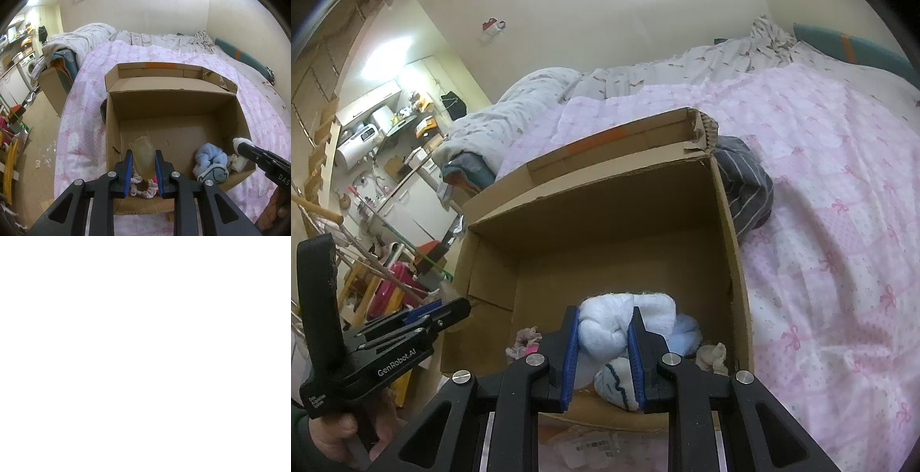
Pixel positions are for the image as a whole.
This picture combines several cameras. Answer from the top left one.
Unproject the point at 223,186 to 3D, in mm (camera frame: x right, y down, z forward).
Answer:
(140, 111, 137)

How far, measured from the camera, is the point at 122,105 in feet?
0.671

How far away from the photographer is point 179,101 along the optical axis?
0.679ft

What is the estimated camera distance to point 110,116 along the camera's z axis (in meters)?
0.166

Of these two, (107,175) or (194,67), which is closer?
(107,175)

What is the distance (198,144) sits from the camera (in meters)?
0.247

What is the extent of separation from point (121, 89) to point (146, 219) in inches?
9.64

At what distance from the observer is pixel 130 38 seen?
72.1cm

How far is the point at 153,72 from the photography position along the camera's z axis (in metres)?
0.321

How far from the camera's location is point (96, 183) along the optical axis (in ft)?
0.231

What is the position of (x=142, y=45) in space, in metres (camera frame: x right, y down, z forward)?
(-0.013, -0.602, 0.710)

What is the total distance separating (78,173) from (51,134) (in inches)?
39.01

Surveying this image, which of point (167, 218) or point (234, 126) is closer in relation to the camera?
point (167, 218)

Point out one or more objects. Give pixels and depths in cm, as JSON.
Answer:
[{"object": "open cardboard box", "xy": [174, 110], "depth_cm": 24.5}, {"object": "pale scrunchie", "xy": [143, 188], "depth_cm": 19.5}, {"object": "blue plush", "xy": [208, 165], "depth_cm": 18.7}, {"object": "pink bed cover", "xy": [81, 116], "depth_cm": 28.0}]

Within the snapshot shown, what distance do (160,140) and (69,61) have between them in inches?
16.64

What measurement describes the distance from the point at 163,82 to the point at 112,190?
217mm

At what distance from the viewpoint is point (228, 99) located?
209 mm

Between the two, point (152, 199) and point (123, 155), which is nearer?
point (152, 199)
